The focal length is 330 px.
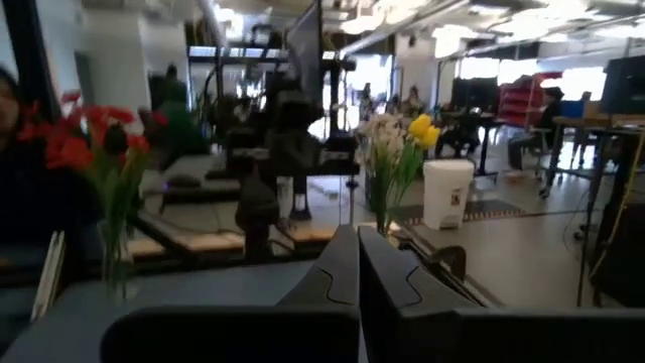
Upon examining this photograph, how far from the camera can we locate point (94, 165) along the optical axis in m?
0.496

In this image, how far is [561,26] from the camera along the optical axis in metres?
4.733

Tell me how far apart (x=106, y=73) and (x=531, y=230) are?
5.643 metres

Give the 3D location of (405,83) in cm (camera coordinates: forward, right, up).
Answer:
(527.5, 128.7, 159.6)

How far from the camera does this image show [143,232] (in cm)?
65.4

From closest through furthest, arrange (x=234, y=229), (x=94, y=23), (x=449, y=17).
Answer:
(x=234, y=229)
(x=94, y=23)
(x=449, y=17)

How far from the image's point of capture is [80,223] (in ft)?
2.073

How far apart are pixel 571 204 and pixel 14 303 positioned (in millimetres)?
4644

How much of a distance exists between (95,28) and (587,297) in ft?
19.953

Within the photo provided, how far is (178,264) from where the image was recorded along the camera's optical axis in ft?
2.264

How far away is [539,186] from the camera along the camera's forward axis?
14.316 ft

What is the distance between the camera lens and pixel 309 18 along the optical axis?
1092 millimetres

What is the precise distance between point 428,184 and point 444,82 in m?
2.894

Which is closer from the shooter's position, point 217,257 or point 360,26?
point 217,257

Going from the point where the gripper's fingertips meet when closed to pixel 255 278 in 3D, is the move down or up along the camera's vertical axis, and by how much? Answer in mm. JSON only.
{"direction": "down", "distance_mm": 178}

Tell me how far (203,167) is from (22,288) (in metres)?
0.704

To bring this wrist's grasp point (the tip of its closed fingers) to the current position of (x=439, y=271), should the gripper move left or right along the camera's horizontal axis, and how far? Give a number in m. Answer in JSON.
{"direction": "right", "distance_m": 0.226}

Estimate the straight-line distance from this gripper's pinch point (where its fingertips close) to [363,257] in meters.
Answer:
0.023

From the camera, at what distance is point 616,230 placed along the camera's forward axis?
2055 millimetres

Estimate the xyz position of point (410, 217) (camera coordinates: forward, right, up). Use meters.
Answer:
(3.320, 0.859, -0.354)

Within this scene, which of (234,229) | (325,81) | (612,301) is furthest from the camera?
(612,301)

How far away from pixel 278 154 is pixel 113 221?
0.335 metres

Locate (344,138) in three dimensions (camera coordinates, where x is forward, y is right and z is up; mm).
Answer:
(505, 28, 67)

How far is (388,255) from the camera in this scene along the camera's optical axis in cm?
8.2

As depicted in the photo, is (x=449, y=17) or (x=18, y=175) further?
(x=449, y=17)

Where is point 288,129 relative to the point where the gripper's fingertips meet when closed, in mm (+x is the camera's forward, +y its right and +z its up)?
(380, -66, 97)

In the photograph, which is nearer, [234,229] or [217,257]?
[217,257]
